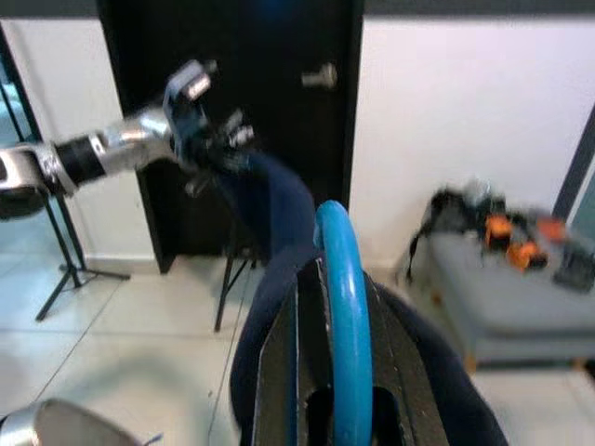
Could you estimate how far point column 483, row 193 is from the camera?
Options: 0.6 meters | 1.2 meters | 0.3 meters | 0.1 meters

1.2 meters

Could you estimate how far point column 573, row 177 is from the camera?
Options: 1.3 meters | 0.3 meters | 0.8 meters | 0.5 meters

1.3 meters

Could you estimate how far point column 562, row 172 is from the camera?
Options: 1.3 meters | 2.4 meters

1.3 meters

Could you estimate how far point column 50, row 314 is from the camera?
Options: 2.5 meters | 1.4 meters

1.4 meters

